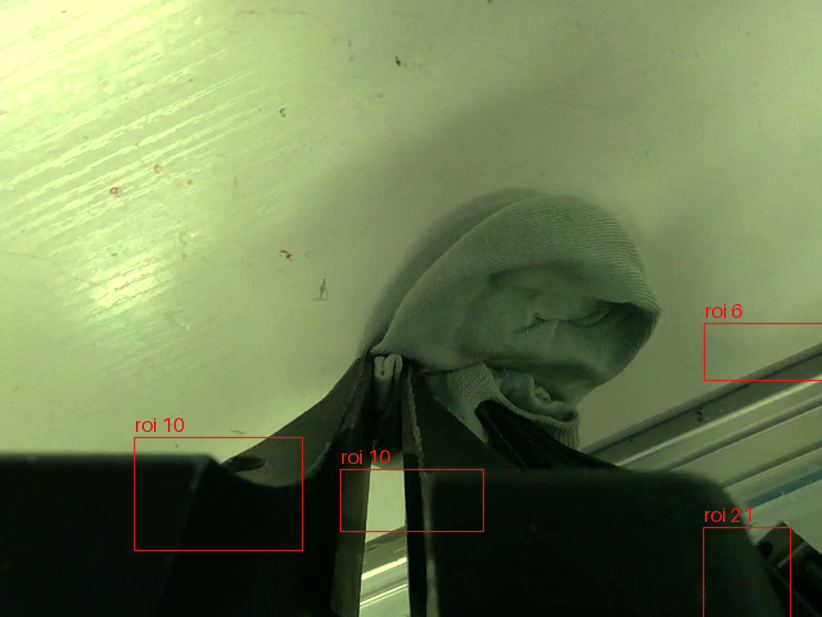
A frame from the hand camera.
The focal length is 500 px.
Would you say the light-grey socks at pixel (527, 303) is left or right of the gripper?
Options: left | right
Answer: right
